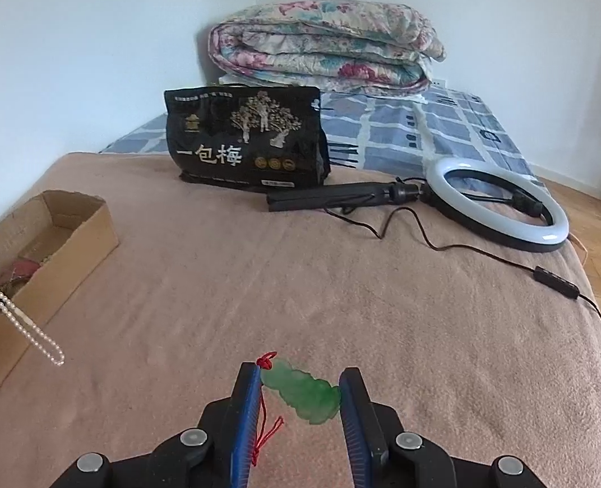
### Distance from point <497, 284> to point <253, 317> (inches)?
Looks like 10.7 inches.

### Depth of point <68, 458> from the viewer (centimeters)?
It's about 18.6 centimeters away.

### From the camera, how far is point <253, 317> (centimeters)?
Its depth is about 30.8 centimeters.

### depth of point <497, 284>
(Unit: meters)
0.346 meters from the camera.

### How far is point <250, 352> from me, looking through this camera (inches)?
About 11.0 inches.

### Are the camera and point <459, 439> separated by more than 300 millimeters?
Nope

